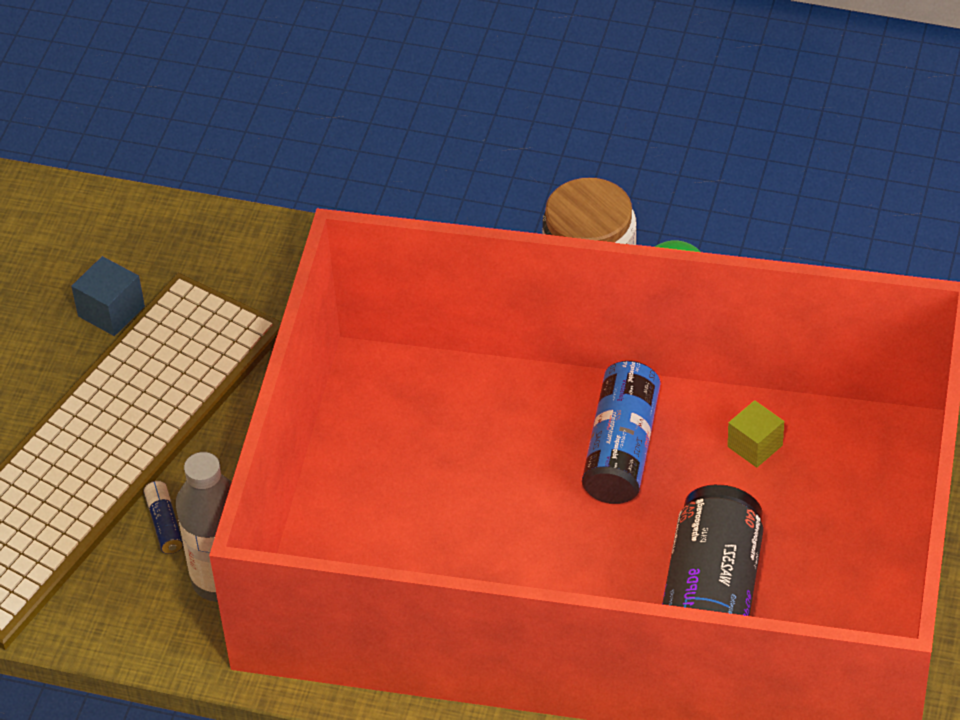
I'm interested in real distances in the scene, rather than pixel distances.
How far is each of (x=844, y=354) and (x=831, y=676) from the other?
39.3 centimetres

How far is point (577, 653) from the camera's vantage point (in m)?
2.453

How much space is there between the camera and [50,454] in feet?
8.921

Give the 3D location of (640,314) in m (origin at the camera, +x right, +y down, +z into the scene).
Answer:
(0.148, -0.042, 2.706)

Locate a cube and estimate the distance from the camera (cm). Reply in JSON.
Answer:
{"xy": [108, 296], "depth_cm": 280.3}

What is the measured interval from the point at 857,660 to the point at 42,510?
0.773 meters

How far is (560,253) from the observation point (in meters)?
2.662

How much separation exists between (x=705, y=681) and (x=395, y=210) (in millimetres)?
1862

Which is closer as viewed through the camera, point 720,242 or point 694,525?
point 694,525

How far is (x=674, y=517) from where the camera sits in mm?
2660

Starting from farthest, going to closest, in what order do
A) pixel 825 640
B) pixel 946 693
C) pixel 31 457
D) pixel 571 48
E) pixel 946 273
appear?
pixel 571 48 → pixel 946 273 → pixel 31 457 → pixel 946 693 → pixel 825 640

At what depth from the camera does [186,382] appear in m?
2.768

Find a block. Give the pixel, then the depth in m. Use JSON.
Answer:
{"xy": [755, 434], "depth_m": 2.672}

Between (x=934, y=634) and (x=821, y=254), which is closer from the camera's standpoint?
(x=934, y=634)

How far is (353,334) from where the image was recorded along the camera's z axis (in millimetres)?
2809

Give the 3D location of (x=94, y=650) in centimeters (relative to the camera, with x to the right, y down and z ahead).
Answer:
(-34.2, 25.7, 259.6)

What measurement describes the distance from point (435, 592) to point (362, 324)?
0.441m

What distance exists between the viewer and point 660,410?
2.741 meters

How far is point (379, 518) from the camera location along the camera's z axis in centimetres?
267.3
